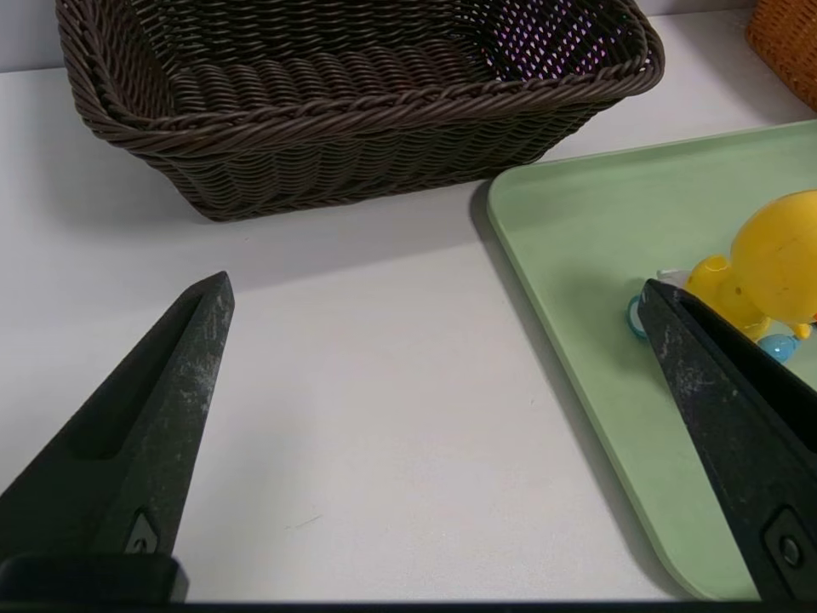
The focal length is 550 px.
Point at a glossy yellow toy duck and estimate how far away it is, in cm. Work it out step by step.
Location: (802, 266)
Edges: (784, 196), (788, 326)
Size in the image = sqrt((788 - 784)**2 + (326 - 196)**2) = 130 px
Real size ~ 5.6 cm
Depth = focal length * real size / size in the image = 550 * 5.6 / 130 = 23.7 cm
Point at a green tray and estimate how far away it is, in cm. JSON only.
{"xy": [602, 218], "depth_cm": 36.1}
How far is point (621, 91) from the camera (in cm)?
28.1
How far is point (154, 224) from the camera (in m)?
0.32
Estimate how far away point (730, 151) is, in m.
0.41
